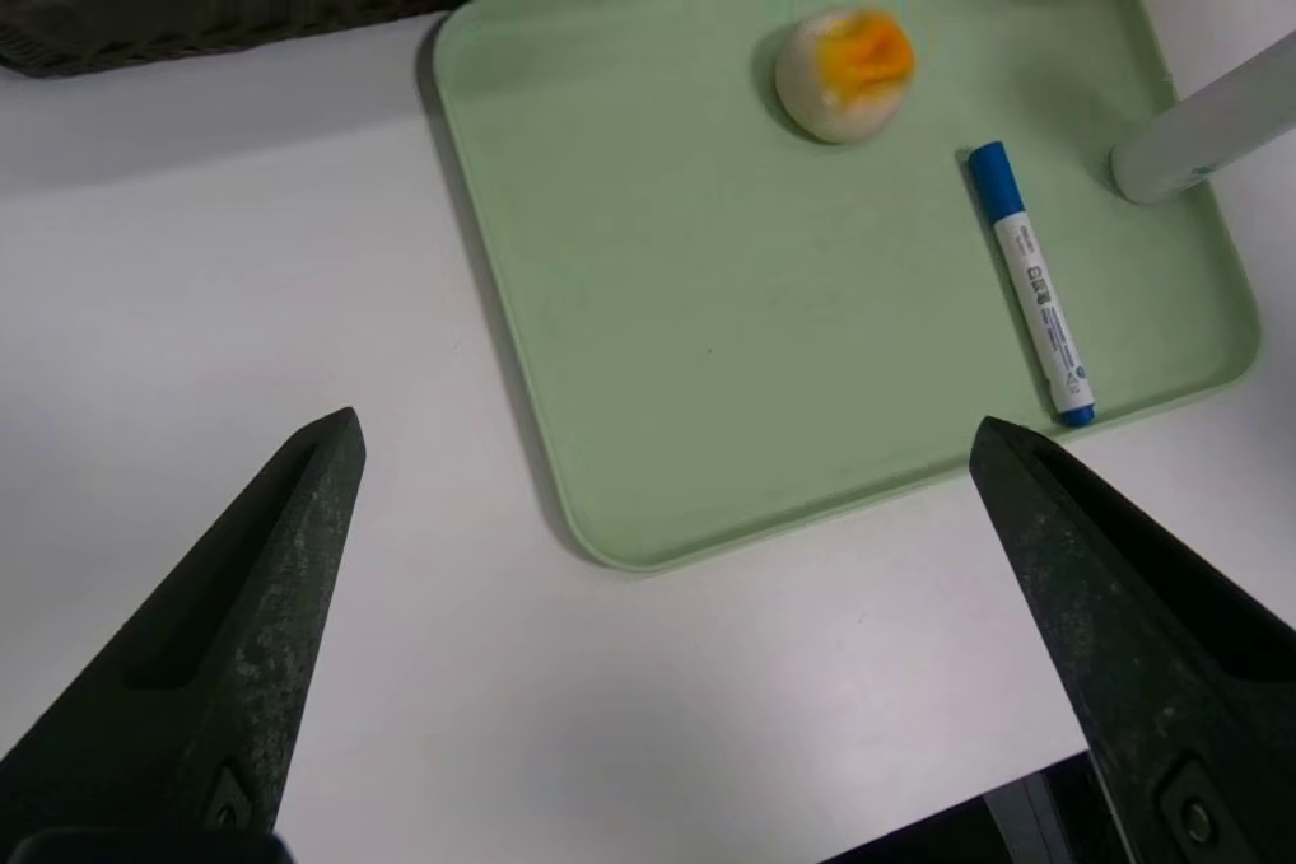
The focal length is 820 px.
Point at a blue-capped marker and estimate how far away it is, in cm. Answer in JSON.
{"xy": [1031, 280], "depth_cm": 39.6}
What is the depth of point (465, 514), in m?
0.348
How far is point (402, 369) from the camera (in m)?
0.352
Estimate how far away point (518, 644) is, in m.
0.344
